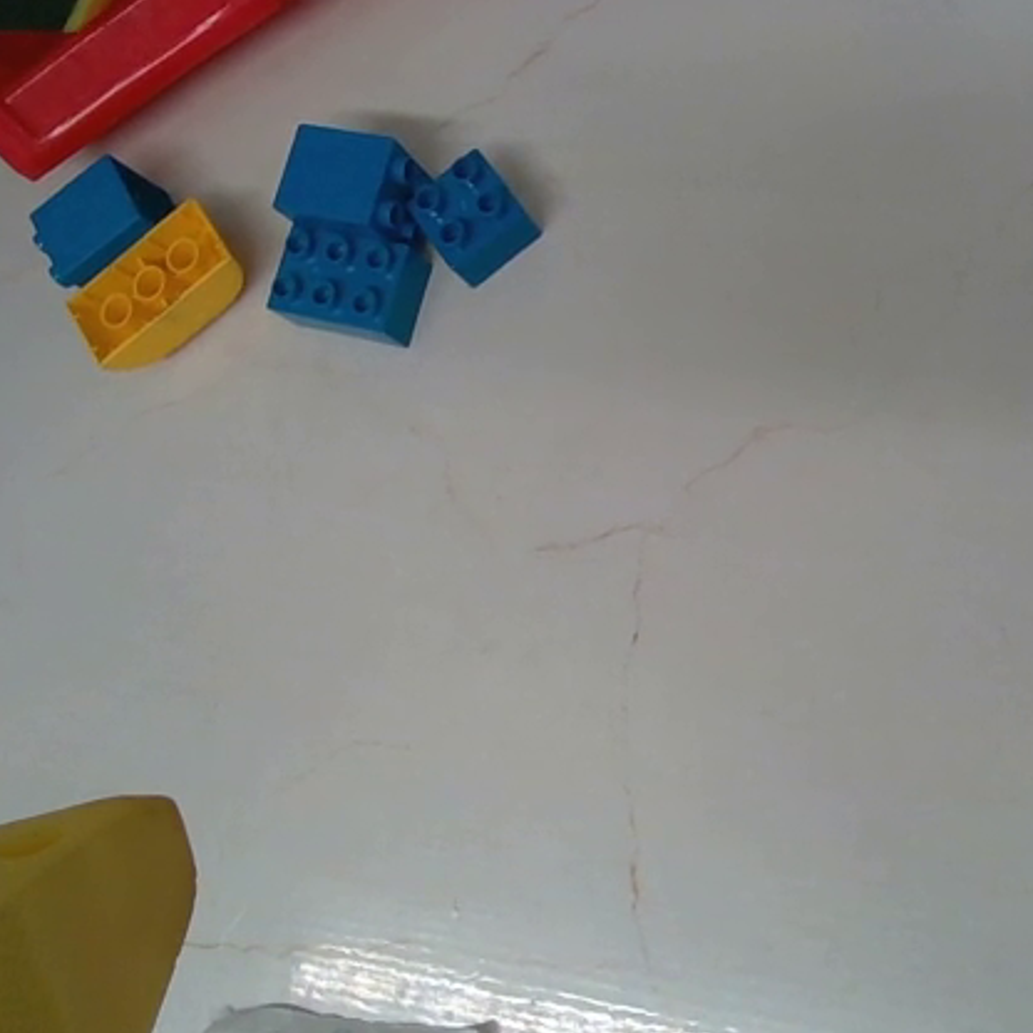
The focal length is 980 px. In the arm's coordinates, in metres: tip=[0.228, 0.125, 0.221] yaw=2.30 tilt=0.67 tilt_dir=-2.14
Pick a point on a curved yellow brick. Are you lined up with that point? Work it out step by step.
Curved yellow brick: at (150, 289)
Where the gripper would land, going straight down: (813, 732)
Error right in the picture ≈ -0.232 m
Error up in the picture ≈ 0.153 m
Picture right, in the arm's axes = (cos(yaw), sin(yaw)) = (cos(2.30), sin(2.30)) = (-0.666, 0.746)
Picture up, in the arm's axes = (-sin(yaw), cos(yaw)) = (-0.746, -0.666)
Move = error right · picture right + error up · picture up = -0.232 · (-0.666, 0.746) + 0.153 · (-0.746, -0.666) = (0.040, -0.275) m
Target = tip + move = (0.228, 0.125) + (0.040, -0.275) = (0.268, -0.150) m
Distance to move = √(0.040² + (-0.275)²) = 0.278 m
Lined up (within 0.02 m)? 0.278 ≥ 0.02, so no
